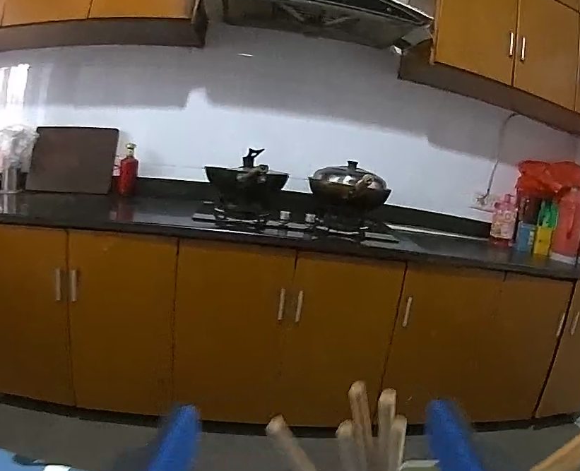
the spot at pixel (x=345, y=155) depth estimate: 1947 mm
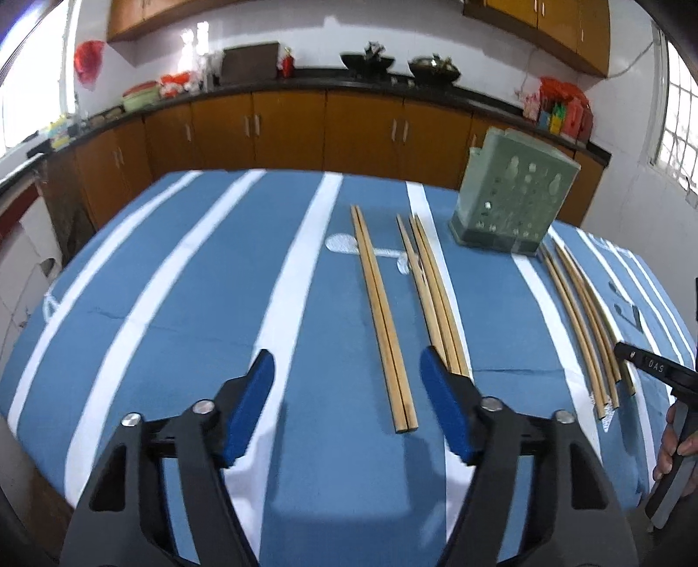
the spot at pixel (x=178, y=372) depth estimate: 157 mm
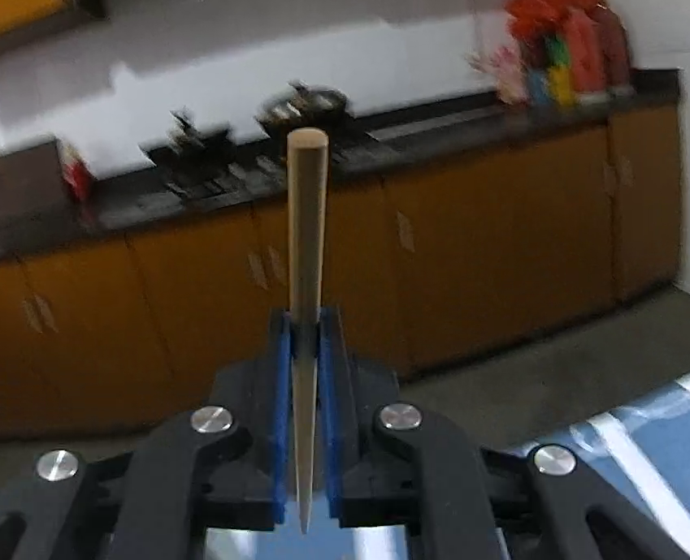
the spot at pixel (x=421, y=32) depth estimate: 1790 mm
